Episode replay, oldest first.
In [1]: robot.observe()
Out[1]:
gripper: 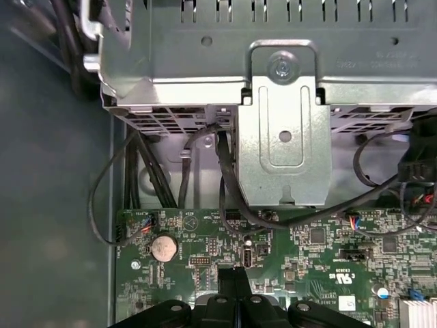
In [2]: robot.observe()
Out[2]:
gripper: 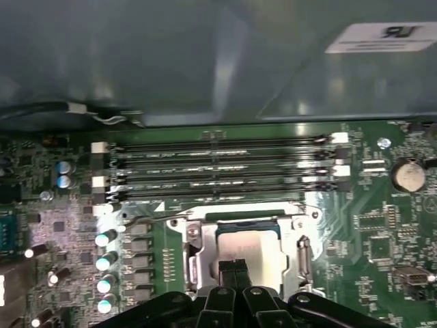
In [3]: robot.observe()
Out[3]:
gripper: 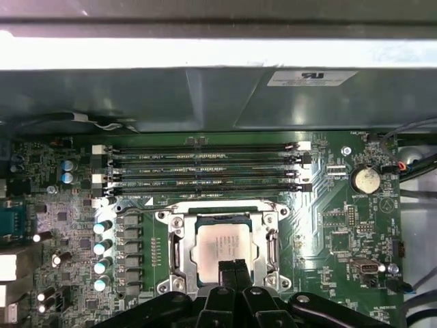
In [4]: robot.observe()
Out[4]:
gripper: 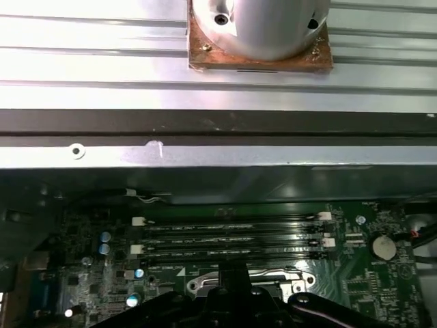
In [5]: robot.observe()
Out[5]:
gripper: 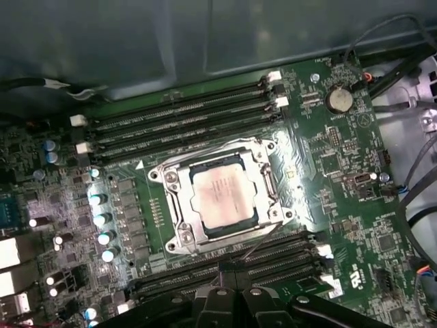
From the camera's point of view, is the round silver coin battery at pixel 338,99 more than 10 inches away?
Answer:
No
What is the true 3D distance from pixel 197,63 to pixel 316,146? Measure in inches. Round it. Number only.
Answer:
5
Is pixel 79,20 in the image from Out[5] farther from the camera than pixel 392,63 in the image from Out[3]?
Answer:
Yes
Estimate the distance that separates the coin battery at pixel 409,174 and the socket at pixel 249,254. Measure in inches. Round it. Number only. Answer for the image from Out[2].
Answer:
5
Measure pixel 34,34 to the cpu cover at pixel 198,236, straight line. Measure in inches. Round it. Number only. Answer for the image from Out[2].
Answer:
5
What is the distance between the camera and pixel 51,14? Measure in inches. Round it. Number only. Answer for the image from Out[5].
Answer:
4
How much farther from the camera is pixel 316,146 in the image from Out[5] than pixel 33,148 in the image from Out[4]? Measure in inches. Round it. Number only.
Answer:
6
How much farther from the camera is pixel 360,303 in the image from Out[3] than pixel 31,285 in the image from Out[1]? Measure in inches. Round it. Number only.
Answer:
3
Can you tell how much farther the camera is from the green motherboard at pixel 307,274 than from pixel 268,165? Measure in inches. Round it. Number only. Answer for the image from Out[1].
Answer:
3
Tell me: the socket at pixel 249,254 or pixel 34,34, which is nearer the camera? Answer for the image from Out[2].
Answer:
pixel 34,34
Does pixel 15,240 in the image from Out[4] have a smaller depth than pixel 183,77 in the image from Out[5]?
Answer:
Yes
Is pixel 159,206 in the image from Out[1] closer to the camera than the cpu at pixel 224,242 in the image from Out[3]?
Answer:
No
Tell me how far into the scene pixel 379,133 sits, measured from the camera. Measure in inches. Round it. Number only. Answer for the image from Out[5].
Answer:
9
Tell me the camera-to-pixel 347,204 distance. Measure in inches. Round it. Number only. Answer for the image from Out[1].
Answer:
8
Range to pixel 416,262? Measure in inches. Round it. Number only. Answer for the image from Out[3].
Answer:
9
